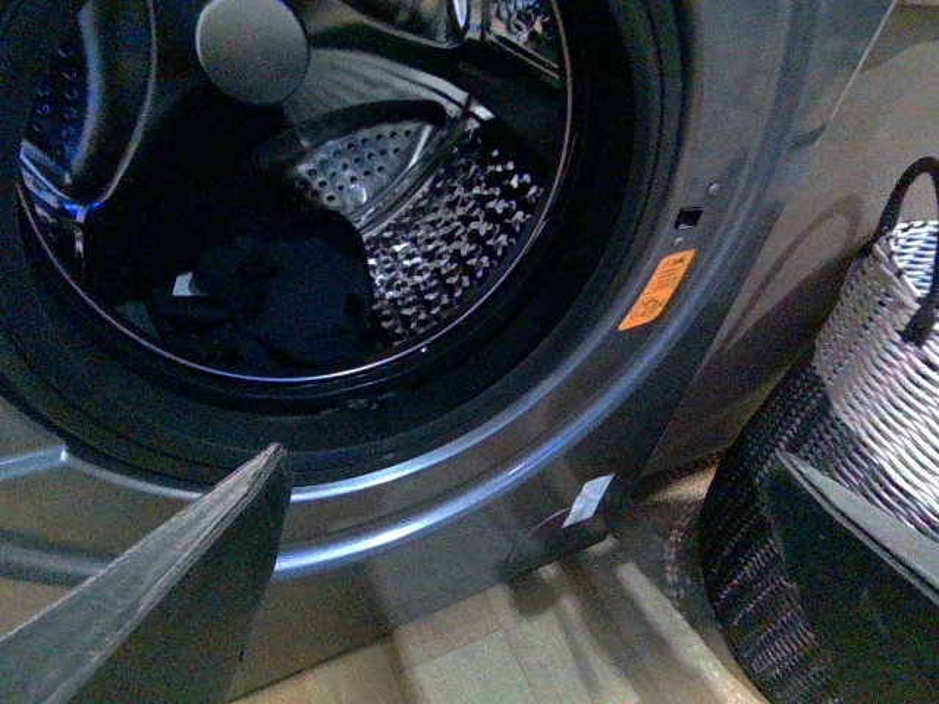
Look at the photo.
Input: What lateral offset do the fingertips have to make up to be aligned with the clothes located at [270, 299]? Round it.
Output: 17 cm to the left
Input: how much further does the gripper need to advance to be level with the clothes located at [270, 299]
Round it.
Output: 36 cm
